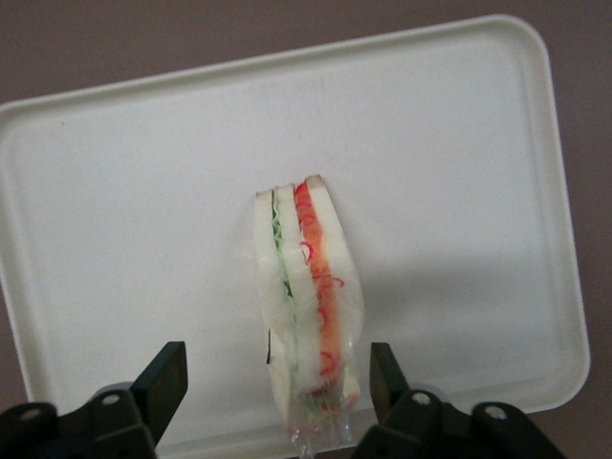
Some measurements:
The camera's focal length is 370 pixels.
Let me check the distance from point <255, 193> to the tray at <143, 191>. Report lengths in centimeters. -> 7.6 centimeters
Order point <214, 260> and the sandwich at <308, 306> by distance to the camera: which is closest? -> the sandwich at <308, 306>
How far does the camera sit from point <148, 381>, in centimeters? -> 12.0 centimeters
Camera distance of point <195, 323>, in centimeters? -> 25.7 centimeters
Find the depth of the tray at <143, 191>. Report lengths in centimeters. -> 25.2 centimeters
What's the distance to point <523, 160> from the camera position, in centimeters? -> 25.3 centimeters
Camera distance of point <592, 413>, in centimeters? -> 26.3 centimeters
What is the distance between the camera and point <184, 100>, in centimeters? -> 24.9 centimeters
